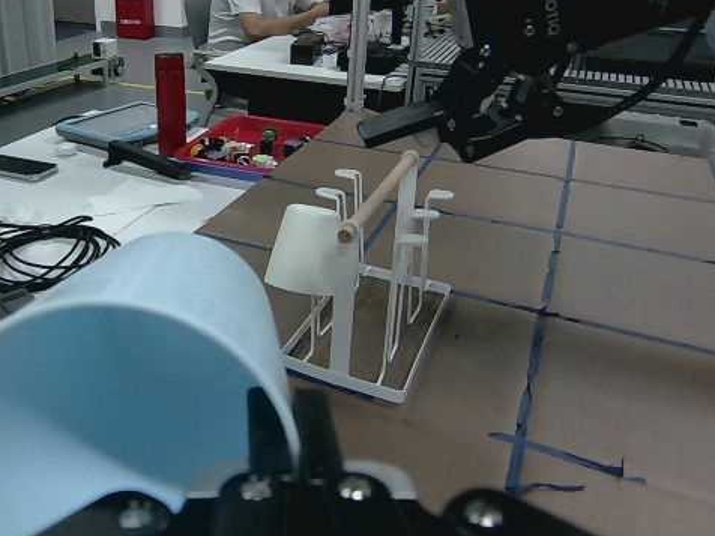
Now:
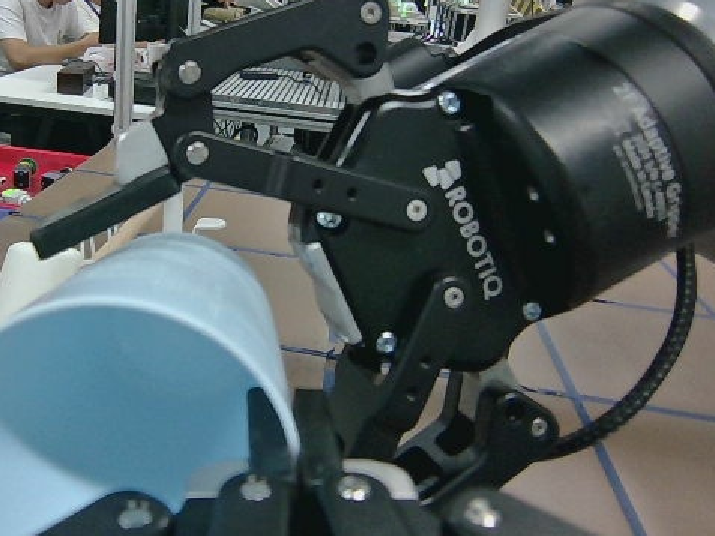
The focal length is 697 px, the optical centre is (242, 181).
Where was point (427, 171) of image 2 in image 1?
moved
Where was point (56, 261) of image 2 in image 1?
[322, 221]
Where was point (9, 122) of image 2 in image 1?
[246, 90]
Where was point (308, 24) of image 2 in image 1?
moved
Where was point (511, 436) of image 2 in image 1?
moved
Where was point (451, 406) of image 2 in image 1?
moved
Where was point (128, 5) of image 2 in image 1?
out of view
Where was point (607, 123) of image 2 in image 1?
moved
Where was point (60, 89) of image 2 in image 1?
[294, 60]
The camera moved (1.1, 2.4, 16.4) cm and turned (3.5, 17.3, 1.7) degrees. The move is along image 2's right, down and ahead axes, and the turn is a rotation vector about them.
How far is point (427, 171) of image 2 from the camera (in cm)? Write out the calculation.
In image 1: it moved, so can't triangulate
Estimated depth ≈ 18.0 cm
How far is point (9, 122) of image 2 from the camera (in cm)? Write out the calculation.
In image 1: (246, 90)
Lens distortion: small
Corrected for the turn = (246, 90) rotated by (-3.5, -17.3, -1.7) degrees = (28, 133)
Disparity in x = 28 - 9 = 19 px
Pixels from centre = 28 - 242 = -214 px
Depth = (focal length × move right - pixels from centre × move ahead) / disparity = (697 × 1.1 - (-214) × 16.4) / 19 = (766.7 - (-3509.6)) / 19 = 4276.3 / 19 = 225.1 cm
